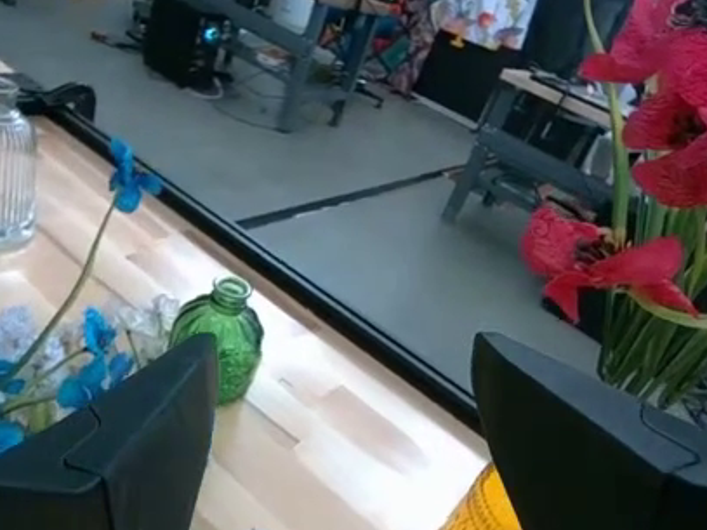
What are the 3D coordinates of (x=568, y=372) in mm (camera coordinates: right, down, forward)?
(32, 16, 88)

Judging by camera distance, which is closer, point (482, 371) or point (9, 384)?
point (482, 371)

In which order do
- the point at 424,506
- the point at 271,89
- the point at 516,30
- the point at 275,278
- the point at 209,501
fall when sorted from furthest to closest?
the point at 516,30 > the point at 271,89 > the point at 275,278 > the point at 424,506 > the point at 209,501

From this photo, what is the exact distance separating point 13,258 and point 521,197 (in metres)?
2.892

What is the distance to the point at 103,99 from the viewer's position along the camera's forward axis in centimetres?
293.7

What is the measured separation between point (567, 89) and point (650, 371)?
2.733 metres

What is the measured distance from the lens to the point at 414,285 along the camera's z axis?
2.422 meters

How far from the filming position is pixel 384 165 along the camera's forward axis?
11.646 feet

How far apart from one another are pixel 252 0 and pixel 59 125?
3145mm

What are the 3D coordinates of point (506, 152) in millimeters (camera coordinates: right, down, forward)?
(763, -569, 2915)

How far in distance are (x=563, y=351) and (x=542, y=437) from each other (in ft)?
8.142

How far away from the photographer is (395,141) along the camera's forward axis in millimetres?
4065

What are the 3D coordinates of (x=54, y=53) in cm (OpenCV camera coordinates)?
(-182.0, -129.3, 327.8)

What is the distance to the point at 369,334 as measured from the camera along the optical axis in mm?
505

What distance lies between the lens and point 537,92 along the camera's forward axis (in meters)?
2.681

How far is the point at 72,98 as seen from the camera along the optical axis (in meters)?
0.669

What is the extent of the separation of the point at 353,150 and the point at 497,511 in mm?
3441

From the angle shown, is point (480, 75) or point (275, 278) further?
point (480, 75)

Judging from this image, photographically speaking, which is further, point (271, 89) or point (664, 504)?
point (271, 89)

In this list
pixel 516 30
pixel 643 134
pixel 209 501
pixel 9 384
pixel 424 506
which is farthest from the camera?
pixel 516 30

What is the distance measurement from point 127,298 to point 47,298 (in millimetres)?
60

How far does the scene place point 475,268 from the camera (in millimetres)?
2763

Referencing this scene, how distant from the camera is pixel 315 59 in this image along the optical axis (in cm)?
339.5
